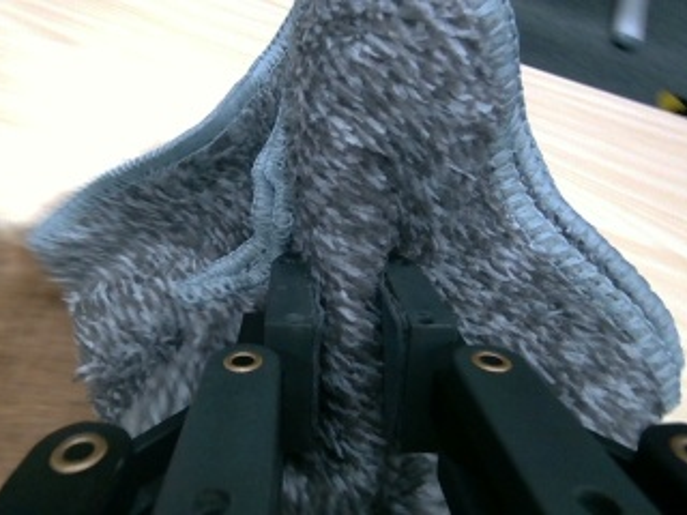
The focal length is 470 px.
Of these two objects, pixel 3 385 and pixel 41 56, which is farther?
pixel 41 56

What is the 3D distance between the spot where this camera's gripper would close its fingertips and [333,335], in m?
0.02

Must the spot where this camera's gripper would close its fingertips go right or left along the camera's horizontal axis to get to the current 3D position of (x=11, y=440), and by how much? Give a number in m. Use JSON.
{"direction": "left", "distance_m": 0.137}

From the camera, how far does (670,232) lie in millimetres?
305

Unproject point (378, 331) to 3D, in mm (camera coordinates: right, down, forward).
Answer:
(7, 14, 91)

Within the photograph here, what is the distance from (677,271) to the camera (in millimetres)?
293

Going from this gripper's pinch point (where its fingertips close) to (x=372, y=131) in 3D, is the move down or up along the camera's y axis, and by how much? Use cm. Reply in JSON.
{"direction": "up", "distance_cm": 3.0}

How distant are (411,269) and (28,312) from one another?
195mm

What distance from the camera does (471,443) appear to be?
0.07 meters

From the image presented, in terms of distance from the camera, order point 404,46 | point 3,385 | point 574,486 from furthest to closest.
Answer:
point 3,385, point 404,46, point 574,486

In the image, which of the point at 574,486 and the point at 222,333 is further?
the point at 222,333

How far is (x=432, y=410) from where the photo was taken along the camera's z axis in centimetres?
7.9

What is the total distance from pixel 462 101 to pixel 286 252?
47 millimetres

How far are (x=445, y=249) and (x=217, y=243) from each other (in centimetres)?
7.1

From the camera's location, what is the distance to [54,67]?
10.65 inches

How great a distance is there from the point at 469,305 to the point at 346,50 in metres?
0.06

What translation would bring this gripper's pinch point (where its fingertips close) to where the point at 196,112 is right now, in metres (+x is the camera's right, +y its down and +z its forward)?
(-0.087, -0.094, 0.163)

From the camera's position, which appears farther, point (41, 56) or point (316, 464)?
point (41, 56)

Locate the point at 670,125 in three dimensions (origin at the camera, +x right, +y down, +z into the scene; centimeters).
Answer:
(23.0, -9.4, 35.1)

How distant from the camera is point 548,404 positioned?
0.211 ft

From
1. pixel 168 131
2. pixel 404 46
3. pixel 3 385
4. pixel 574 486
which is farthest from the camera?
pixel 168 131

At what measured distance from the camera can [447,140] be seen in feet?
0.30

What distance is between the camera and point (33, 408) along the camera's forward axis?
18.9cm

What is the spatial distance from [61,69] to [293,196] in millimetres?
260

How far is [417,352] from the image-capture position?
0.08 meters

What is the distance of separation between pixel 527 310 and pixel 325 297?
47 mm

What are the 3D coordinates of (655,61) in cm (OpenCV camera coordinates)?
(91.8, -58.2, 146.3)
